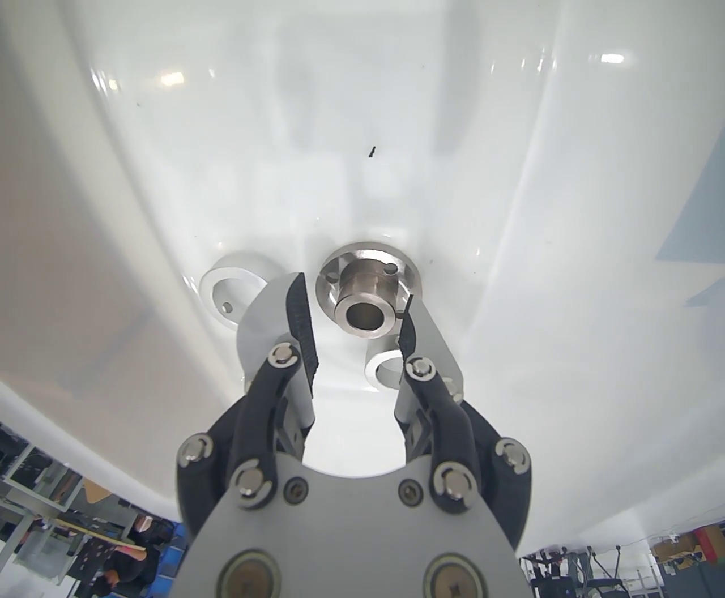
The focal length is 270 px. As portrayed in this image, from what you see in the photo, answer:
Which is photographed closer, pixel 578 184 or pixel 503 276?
pixel 578 184

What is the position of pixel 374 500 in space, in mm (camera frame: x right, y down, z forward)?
(4, 43, 57)

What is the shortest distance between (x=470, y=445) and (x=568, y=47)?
12.8cm

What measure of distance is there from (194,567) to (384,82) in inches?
5.62

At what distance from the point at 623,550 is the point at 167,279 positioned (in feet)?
16.446

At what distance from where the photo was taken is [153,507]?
14.9 centimetres

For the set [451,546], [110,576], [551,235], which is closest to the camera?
[451,546]

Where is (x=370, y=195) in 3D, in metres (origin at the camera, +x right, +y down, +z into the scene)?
(0.008, -0.048, 0.119)

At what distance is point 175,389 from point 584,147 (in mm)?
270

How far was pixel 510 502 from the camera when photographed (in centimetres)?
6.1

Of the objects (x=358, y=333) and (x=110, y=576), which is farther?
(x=110, y=576)

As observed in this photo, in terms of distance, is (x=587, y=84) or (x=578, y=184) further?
(x=578, y=184)

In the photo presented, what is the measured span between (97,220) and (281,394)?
15.2cm

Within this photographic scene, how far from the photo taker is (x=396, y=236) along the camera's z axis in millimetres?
130

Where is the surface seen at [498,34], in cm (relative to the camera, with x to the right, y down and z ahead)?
(4.7, -8.8, 8.1)

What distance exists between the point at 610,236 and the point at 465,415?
0.113 m

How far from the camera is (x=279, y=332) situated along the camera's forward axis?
0.099 m

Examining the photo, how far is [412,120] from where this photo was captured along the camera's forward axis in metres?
0.100

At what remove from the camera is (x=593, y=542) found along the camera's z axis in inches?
106.35

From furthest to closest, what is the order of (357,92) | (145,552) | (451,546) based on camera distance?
(145,552) → (357,92) → (451,546)

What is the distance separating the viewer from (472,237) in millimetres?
126

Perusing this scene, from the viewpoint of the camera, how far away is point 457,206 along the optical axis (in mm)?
118

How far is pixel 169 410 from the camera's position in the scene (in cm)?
18.3
